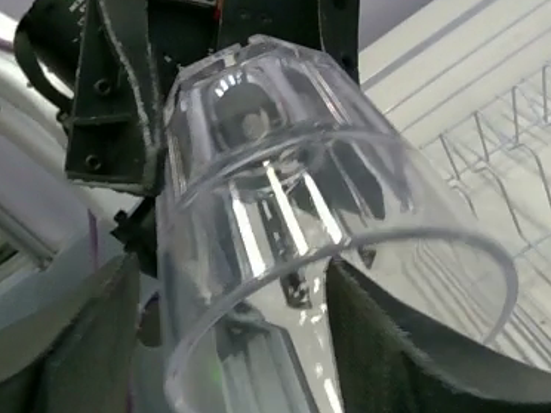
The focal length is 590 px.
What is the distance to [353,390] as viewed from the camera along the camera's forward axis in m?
0.110

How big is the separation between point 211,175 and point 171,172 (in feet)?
0.079

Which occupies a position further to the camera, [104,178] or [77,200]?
[77,200]

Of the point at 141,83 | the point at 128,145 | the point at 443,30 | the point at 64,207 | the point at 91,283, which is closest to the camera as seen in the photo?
the point at 91,283

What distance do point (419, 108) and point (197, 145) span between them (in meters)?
0.558

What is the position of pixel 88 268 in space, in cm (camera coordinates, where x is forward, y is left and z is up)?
(79.9, 26.1, -8.6)

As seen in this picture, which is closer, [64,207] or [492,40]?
[492,40]

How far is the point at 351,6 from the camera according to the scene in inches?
9.85

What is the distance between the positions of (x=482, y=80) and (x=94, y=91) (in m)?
0.538

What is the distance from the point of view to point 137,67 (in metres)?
0.183

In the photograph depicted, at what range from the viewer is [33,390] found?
0.218ft

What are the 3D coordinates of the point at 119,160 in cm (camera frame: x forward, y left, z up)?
(20.5, 5.6, 1.6)

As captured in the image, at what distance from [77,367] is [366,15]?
830mm

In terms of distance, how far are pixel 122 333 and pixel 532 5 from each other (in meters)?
0.716

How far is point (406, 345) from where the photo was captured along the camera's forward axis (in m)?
0.089

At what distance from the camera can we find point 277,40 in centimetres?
23.4

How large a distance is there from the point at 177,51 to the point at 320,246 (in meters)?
0.142

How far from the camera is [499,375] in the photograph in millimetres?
76

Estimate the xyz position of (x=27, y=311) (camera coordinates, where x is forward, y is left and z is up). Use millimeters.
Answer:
(803, 349, -148)

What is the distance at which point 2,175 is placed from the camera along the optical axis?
30.87 inches

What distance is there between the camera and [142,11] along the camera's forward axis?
193 mm

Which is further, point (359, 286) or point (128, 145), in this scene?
point (128, 145)

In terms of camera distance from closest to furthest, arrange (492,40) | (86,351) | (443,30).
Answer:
1. (86,351)
2. (492,40)
3. (443,30)
